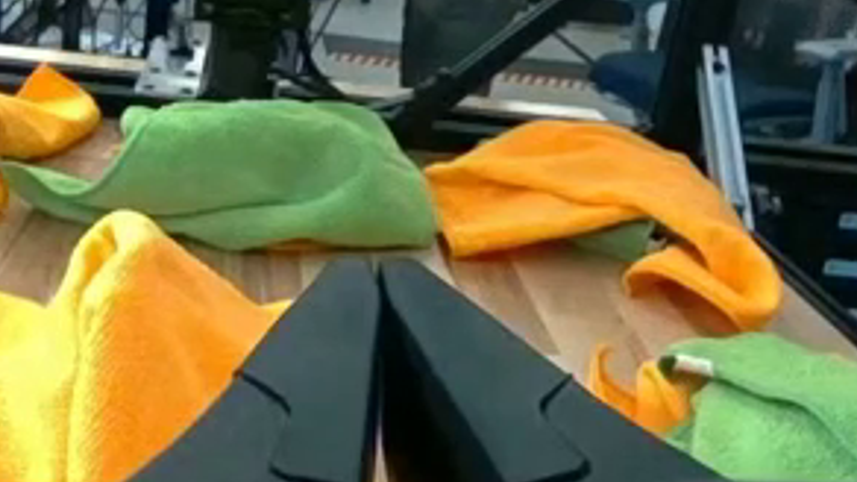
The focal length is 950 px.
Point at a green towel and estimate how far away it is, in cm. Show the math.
Location: (253, 174)
Edge pixels: (1, 174), (421, 174)
Size in pixels = 421 - 1 = 420 px
Physical size: about 26.2 cm
Distance = focal length * physical size / size in pixels = 950 * 26.2 / 420 = 59.3 cm
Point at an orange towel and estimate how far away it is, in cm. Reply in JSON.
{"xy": [39, 395], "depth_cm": 34.6}
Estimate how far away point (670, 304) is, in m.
0.55
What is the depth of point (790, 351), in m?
0.42
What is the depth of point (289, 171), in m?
0.57
